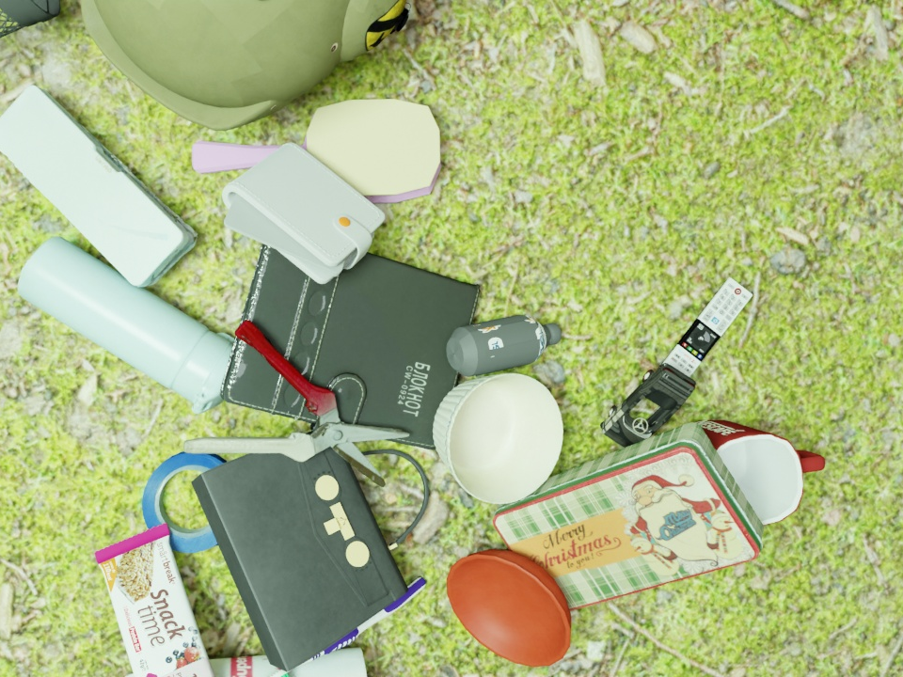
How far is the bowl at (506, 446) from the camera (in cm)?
77.2
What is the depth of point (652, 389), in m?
0.767
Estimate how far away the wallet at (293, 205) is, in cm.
71.1
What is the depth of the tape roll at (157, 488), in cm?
80.4
